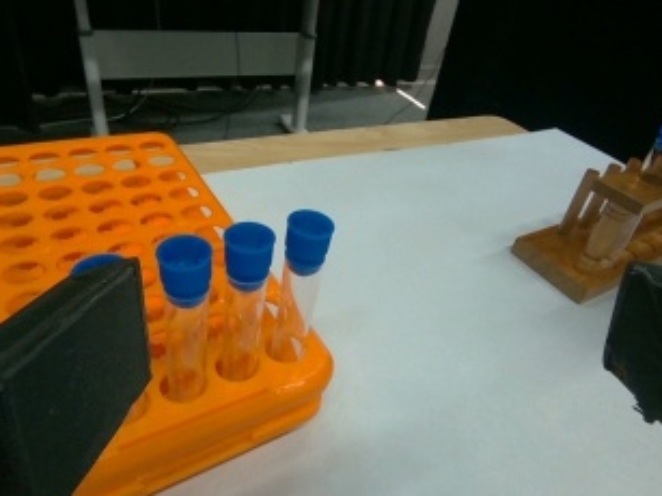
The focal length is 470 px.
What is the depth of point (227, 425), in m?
0.182
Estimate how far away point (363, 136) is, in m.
0.561
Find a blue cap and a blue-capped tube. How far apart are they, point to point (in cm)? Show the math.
Blue cap: at (184, 251), depth: about 14.3 cm
Blue-capped tube: at (311, 227), depth: about 16.0 cm
Gap across the image: about 3.9 cm
Depth gap = 16.0 - 14.3 = 1.7 cm
Total distance = sqrt(gap across the image^2 + depth gap^2) = sqrt(3.9^2 + 1.7^2) = 4.3 cm
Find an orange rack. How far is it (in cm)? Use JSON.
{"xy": [76, 199], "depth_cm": 26.7}
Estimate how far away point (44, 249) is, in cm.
23.0
